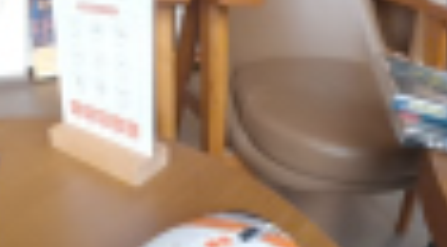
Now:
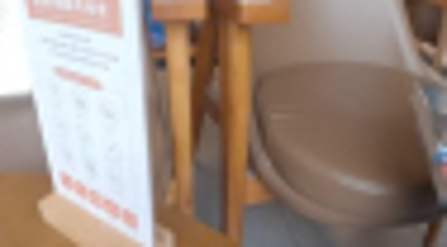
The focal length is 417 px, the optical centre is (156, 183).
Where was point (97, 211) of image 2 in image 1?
[102, 130]
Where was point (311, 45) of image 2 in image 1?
[284, 40]
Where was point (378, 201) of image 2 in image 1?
[347, 163]
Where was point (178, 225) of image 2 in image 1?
[170, 150]
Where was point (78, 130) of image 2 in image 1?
[92, 55]
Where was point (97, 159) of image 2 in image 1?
[107, 78]
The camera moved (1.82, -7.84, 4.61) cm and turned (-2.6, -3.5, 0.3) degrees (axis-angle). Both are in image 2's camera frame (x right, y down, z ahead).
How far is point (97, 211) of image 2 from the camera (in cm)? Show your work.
Same point in image 1: (102, 130)
Lens distortion: small
Without the rotation = (102, 130) rotated by (2.6, 3.5, -0.3) degrees = (127, 111)
Parallax in y = 111 - 211 = -100 px
Pixels from centre = 111 - 183 = -72 px
Depth = (focal length × move down - pixels from centre × move ahead) / parallax = (417 × (-7.84) - (-72) × 4.61) / (-100) = (-3269.28 - (-331.92)) / (-100) = -2937.36 / (-100) = 29.4 cm
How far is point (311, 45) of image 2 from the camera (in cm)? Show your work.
Same point in image 1: (284, 40)
Lens distortion: too large to triangulate
Depth by eye ≈ 80.3 cm
